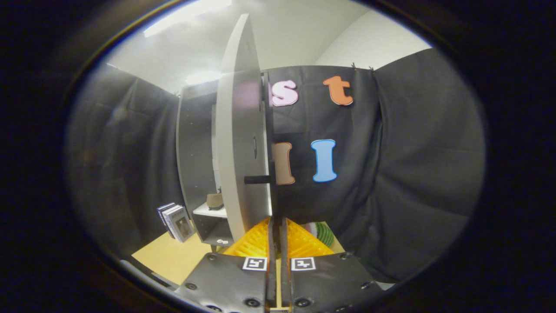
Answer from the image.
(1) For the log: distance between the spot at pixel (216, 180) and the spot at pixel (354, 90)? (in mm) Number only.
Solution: 1085
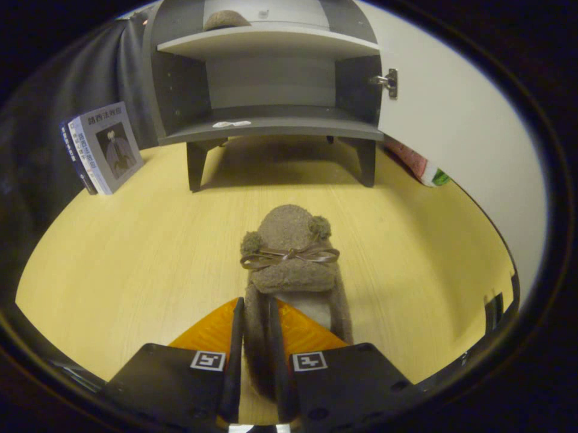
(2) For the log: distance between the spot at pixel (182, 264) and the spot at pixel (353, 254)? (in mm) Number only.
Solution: 222
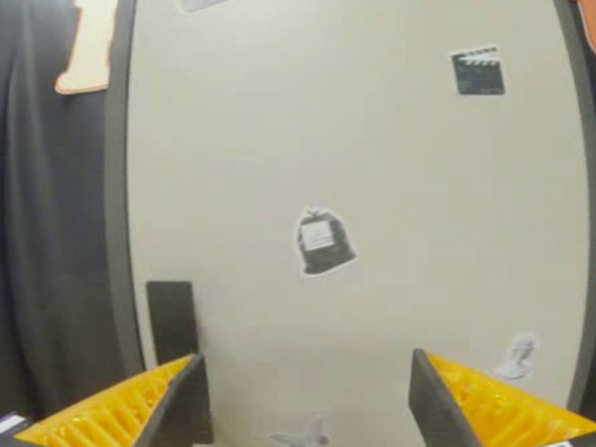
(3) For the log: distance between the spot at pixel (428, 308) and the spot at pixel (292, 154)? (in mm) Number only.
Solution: 140
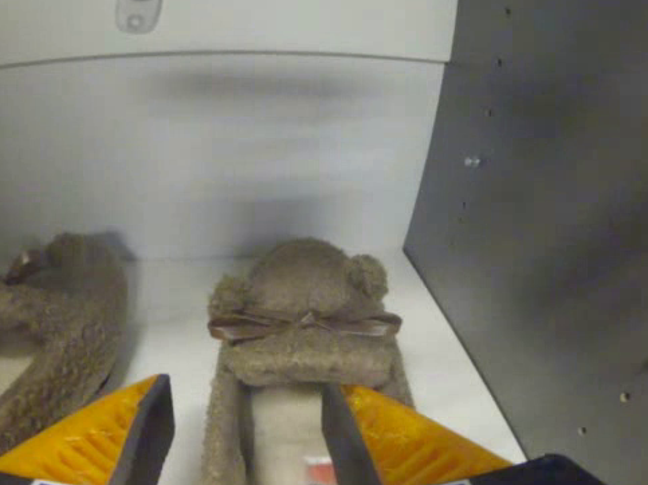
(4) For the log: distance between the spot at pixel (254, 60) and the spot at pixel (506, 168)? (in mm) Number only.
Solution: 152
